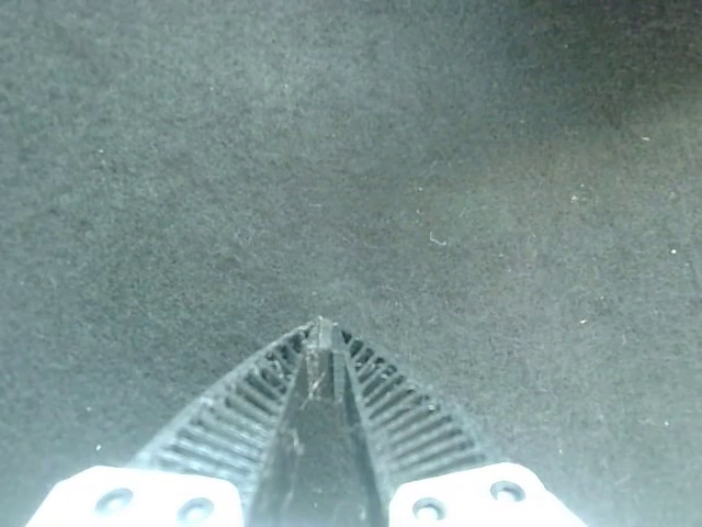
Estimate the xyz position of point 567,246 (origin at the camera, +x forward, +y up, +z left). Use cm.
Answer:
(16.7, 0.6, -6.7)

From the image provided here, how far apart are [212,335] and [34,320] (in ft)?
0.174

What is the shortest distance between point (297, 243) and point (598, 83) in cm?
11.9

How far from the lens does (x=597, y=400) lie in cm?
16.0

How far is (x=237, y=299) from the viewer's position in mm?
156

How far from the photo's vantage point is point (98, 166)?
0.522ft

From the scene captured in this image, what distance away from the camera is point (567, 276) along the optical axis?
0.543 feet

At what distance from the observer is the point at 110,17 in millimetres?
164

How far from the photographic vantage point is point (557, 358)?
16.2 cm

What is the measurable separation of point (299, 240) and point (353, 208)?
0.068ft

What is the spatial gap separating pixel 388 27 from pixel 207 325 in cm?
11.6

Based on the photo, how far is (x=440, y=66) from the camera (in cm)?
17.1

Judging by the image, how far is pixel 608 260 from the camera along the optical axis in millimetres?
167

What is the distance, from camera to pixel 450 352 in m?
0.159

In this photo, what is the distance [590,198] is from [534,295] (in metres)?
0.039

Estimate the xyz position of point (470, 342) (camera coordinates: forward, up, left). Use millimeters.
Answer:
(160, -25, -33)

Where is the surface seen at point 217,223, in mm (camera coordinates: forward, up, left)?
(158, 13, 48)

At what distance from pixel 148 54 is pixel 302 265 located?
0.086 metres
